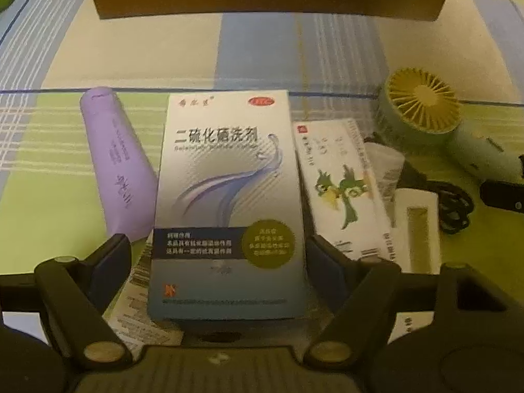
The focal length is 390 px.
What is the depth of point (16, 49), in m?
0.333
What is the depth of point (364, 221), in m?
0.177
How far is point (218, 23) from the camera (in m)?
0.339
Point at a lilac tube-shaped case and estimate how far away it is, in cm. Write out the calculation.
Pixel: (125, 177)
Edges: (94, 168), (146, 157)
Size in the image = sqrt((146 - 94)^2 + (168 - 157)^2) = 53 px
Physical size: about 3.6 cm
Depth = focal length * physical size / size in the image = 390 * 3.6 / 53 = 26.5 cm
